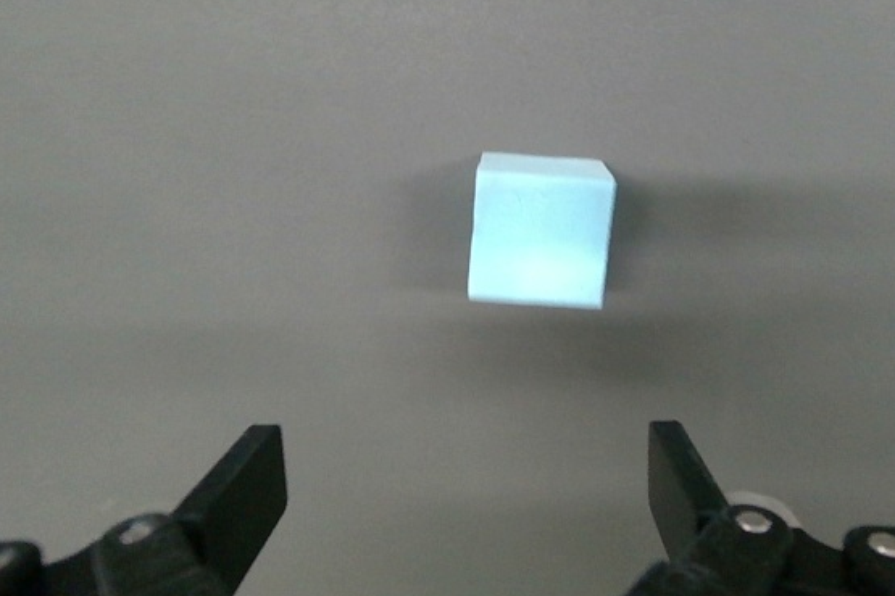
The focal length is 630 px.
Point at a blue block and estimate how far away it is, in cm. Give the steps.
Pixel: (544, 208)
Opposite edges: (472, 225), (609, 235)
Size in pixels = sqrt((609 - 472)^2 + (235 - 225)^2) = 137 px
Actual size: about 5.7 cm
Distance from the camera = focal length * actual size / size in pixels = 630 * 5.7 / 137 = 26.2 cm
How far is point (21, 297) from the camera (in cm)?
35.0
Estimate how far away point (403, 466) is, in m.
0.373
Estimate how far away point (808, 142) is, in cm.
31.7
